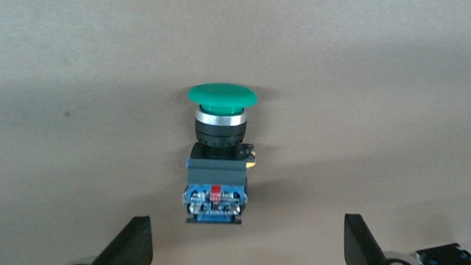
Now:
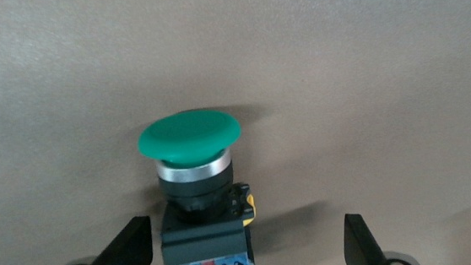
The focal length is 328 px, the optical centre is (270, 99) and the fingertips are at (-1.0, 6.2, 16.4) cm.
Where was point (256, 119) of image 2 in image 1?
[268, 99]
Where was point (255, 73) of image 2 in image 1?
[274, 66]
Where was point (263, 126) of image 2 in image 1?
[273, 106]
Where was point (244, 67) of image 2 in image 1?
[267, 60]
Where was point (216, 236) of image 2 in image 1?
[226, 169]
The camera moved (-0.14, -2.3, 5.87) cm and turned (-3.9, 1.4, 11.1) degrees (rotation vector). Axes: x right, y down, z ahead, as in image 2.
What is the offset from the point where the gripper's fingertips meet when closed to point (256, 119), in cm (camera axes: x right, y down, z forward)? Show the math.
Same point in image 1: (268, 99)
Lens distortion: small
Without the rotation = (268, 99) rotated by (3.9, -1.4, -11.1) degrees = (258, 78)
Shift in y = 78 - 119 = -41 px
Pixels from centre = 78 - 99 = -21 px
Depth = (focal length · move down - pixels from centre · move ahead) / shift = (328 · (-2.3) - (-21) · 5.87) / (-41) = (-754.4 - (-123.27)) / (-41) = -631.13 / (-41) = 15.4 cm
Right of the camera = (x - centre x) · depth / focal length = (256 - 270) · 15.4 / 328 = -0.7 cm
Down from the camera = (y - centre y) · depth / focal length = (119 - 99) · 15.4 / 328 = 0.9 cm
Offset = (right, down, depth) - fingertips = (-0.7, 0.9, 15.4) - (-1.0, 6.2, 16.4) = (0.3, -5.3, -1.0) cm
If I closed now, would that point be between the fingertips? no
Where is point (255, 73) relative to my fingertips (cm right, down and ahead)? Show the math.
Same point in image 1: (274, 66)
Lens distortion: small
Without the rotation = (274, 66) rotated by (3.9, -1.4, -11.1) degrees = (257, 44)
Shift in y = 44 - 73 = -29 px
Pixels from centre = 44 - 99 = -55 px
Depth = (focal length · move down - pixels from centre · move ahead) / shift = (328 · (-2.3) - (-55) · 5.87) / (-29) = (-754.4 - (-322.85)) / (-29) = -431.55 / (-29) = 14.9 cm
Right of the camera = (x - centre x) · depth / focal length = (255 - 270) · 14.9 / 328 = -0.7 cm
Down from the camera = (y - centre y) · depth / focal length = (73 - 99) · 14.9 / 328 = -1.2 cm
Offset = (right, down, depth) - fingertips = (-0.7, -1.2, 14.9) - (-1.0, 6.2, 16.4) = (0.3, -7.4, -1.5) cm
If I closed now, would that point be between the fingertips? no
